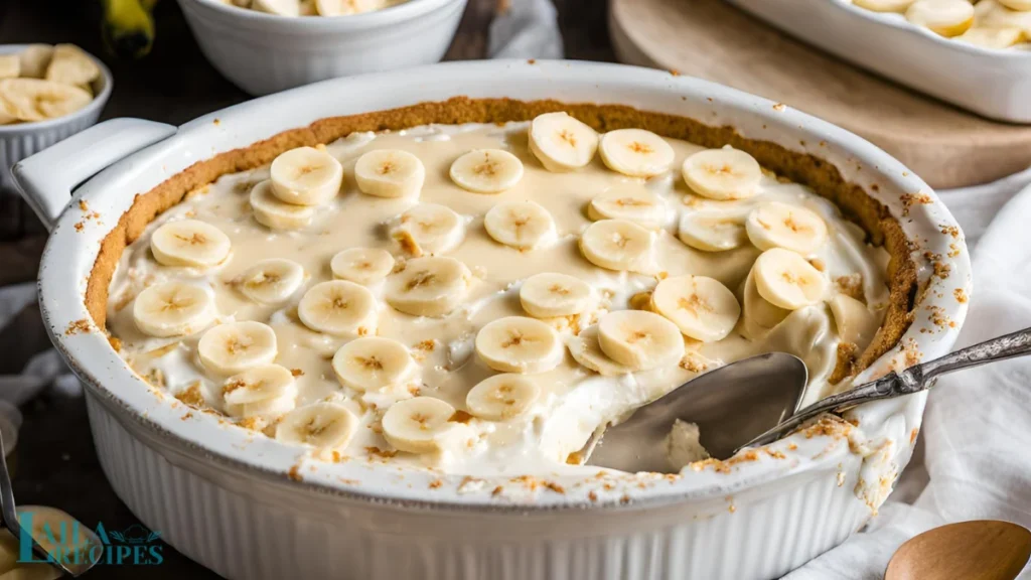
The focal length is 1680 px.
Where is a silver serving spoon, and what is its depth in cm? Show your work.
Pixel: (705, 407)
Edge pixels: (586, 460), (806, 374)
Size in pixels = sqrt((806 - 586)^2 + (460 - 374)^2) = 236 px
Real size: about 7.4 cm
Distance = focal length * real size / size in pixels = 1680 * 7.4 / 236 = 52.7 cm
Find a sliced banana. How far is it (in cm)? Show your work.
Pixel: (519, 345)
Edge pixels: (476, 340), (562, 349)
Size in pixels = sqrt((562 - 476)^2 + (349 - 340)^2) = 86 px
Real size: about 2.7 cm
Distance = focal length * real size / size in pixels = 1680 * 2.7 / 86 = 52.7 cm
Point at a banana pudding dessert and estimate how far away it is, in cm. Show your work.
Pixel: (487, 290)
Edge pixels: (104, 308), (884, 265)
Size in pixels = sqrt((884 - 104)^2 + (308 - 265)^2) = 781 px
Real size: about 26.1 cm
Distance = focal length * real size / size in pixels = 1680 * 26.1 / 781 = 56.1 cm
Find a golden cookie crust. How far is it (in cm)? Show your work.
Pixel: (531, 110)
Edge pixels: (141, 196), (896, 221)
Size in pixels = sqrt((896 - 141)^2 + (221 - 196)^2) = 755 px
Real size: about 27.6 cm
Distance = focal length * real size / size in pixels = 1680 * 27.6 / 755 = 61.4 cm
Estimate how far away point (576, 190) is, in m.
0.615
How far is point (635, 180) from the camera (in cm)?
62.3
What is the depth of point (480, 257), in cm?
58.1
